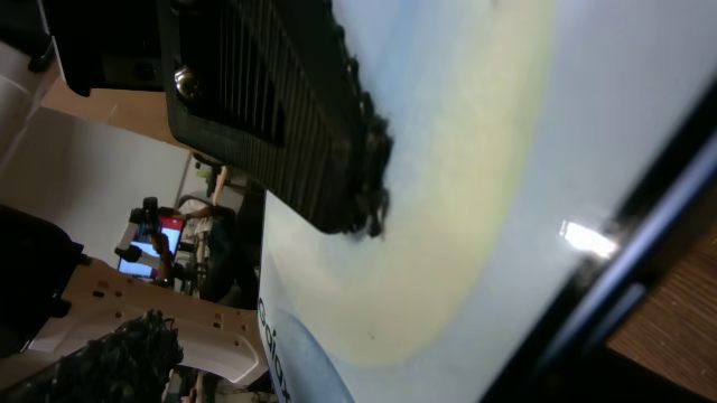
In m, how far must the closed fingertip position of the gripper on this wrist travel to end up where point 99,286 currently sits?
0.304

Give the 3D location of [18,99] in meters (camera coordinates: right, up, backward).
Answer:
(-0.161, 0.048, -0.172)

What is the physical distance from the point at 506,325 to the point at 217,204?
366.7 cm

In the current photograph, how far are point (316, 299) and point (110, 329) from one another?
308 millimetres

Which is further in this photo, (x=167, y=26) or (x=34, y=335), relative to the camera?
(x=34, y=335)

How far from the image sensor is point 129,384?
79 millimetres

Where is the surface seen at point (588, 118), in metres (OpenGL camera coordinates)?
(0.021, 0.007, -0.033)

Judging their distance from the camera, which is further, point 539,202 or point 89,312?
point 89,312

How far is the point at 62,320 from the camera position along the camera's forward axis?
0.278 meters

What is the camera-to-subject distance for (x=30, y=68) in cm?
16.6

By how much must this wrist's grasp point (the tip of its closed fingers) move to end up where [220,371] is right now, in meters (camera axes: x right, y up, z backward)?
(-0.136, -0.138, -0.270)

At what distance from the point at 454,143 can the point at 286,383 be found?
8.3 centimetres

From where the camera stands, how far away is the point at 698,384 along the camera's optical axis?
21.2cm

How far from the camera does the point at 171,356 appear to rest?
0.094 metres

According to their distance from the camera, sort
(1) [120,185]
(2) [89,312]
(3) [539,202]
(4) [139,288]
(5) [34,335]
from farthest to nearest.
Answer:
(1) [120,185] > (4) [139,288] > (2) [89,312] > (5) [34,335] > (3) [539,202]

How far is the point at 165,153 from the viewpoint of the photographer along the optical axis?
141.39 inches

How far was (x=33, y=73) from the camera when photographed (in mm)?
169

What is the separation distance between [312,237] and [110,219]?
409.9cm

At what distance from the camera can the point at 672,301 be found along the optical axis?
0.758 feet

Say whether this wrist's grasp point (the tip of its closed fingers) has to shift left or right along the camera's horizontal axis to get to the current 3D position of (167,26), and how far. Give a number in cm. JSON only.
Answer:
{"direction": "left", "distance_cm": 4.2}

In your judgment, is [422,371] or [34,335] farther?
[34,335]

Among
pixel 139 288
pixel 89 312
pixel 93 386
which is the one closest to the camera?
pixel 93 386

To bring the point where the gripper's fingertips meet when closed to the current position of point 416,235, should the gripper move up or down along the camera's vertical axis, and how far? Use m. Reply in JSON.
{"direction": "up", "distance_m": 0.030}

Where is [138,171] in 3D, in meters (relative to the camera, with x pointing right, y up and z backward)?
(-2.114, 0.275, -3.521)

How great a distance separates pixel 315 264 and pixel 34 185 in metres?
4.296

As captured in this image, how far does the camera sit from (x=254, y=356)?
1.225ft

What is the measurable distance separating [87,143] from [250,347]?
3913mm
